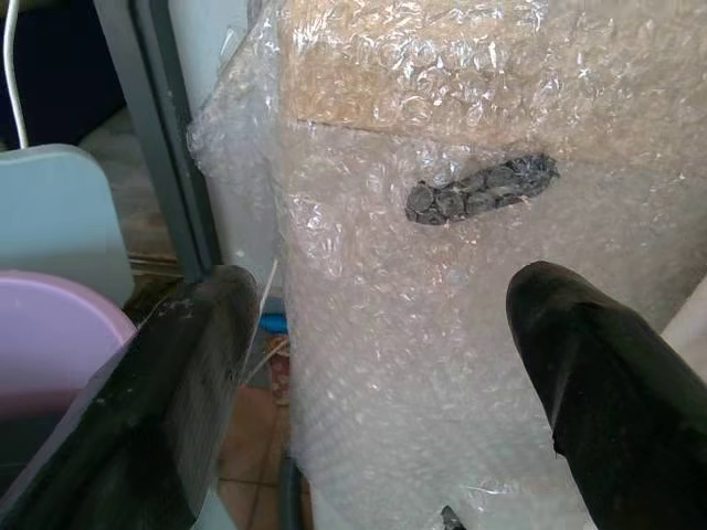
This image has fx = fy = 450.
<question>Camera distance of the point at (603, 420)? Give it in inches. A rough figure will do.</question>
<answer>3 inches</answer>
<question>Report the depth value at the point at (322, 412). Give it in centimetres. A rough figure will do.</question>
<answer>27 centimetres</answer>
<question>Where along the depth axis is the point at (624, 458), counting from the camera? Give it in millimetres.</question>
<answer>64 millimetres</answer>
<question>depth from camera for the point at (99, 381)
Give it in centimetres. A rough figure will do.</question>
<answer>6 centimetres</answer>
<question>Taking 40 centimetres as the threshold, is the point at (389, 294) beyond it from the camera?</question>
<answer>nope</answer>
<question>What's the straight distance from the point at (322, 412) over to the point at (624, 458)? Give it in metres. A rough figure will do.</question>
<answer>0.23 metres</answer>
